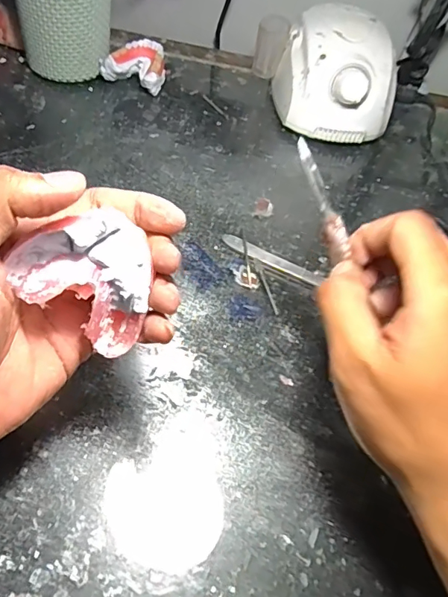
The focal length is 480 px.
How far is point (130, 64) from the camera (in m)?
0.493
